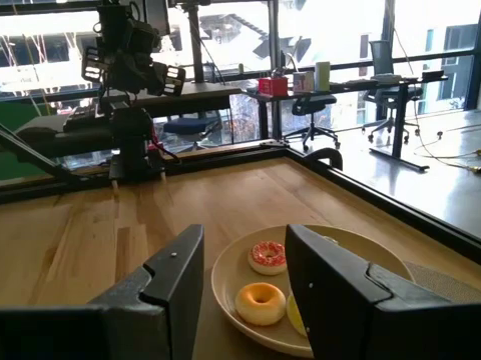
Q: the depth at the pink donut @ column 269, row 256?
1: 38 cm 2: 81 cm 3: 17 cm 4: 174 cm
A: 1
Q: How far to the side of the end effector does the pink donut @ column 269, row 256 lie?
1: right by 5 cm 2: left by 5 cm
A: 1
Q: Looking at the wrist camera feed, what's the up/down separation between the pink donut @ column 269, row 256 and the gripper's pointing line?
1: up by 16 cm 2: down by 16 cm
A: 2
